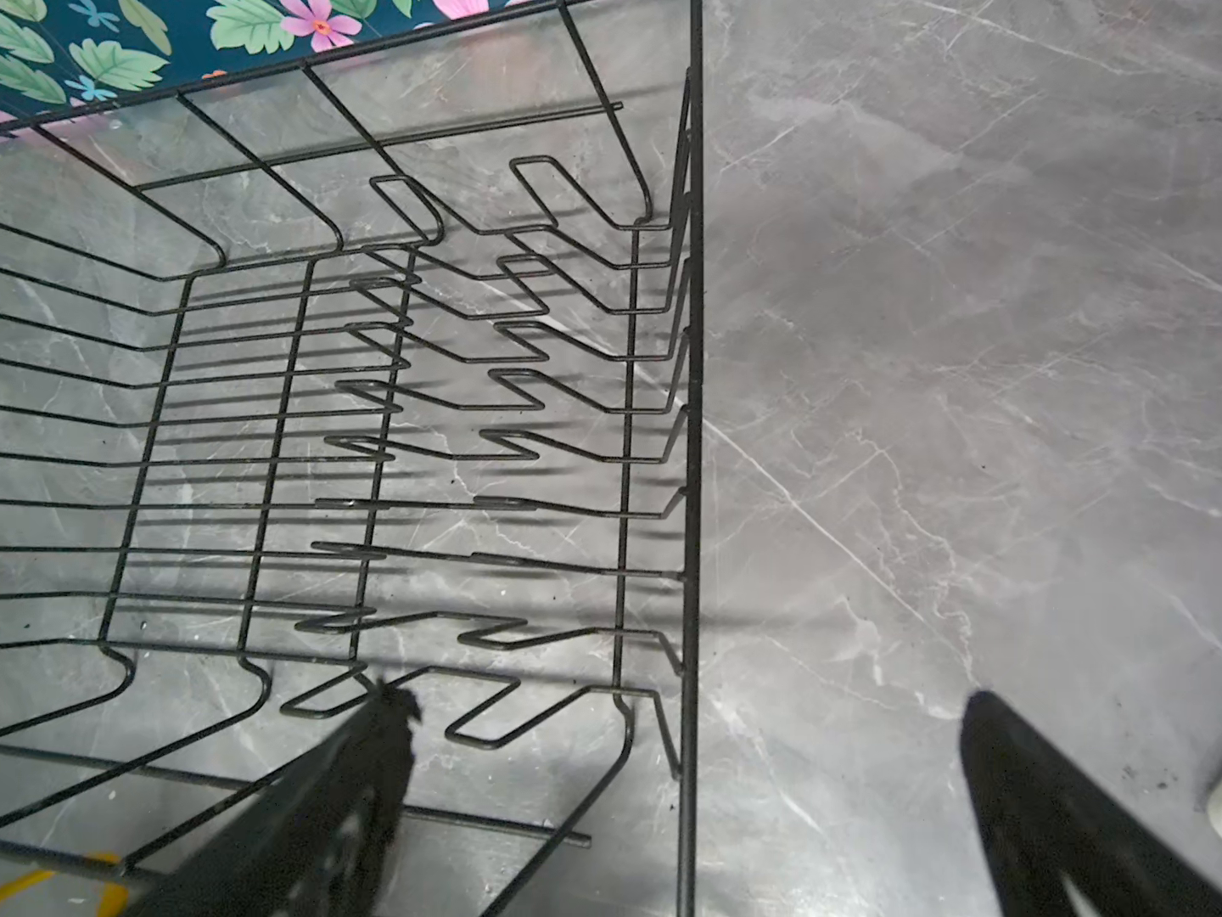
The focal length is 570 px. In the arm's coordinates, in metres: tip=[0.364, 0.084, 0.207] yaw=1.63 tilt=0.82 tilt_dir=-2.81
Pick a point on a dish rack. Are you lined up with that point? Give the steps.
Dish rack: at (281, 431)
Spot straight below the gripper: (786, 635)
Offset right in the picture ~ -0.317 m
Offset up in the picture ~ 0.114 m
Picture right, in the arm's axes = (cos(yaw), sin(yaw)) = (cos(1.63), sin(1.63)) = (-0.059, 0.998)
Picture up, in the arm's axes = (-sin(yaw), cos(yaw)) = (-0.998, -0.059)
Move = offset right * picture right + offset up * picture up = -0.317 * (-0.059, 0.998) + 0.114 * (-0.998, -0.059) = (-0.095, -0.323) m
Goal = tip + move = (0.364, 0.084) + (-0.095, -0.323) = (0.269, -0.239) m
Length of the move = sqrt((-0.095)**2 + (-0.323)**2) = 0.337 m
Lined up (within 0.02 m)? 0.337 >= 0.02, so no
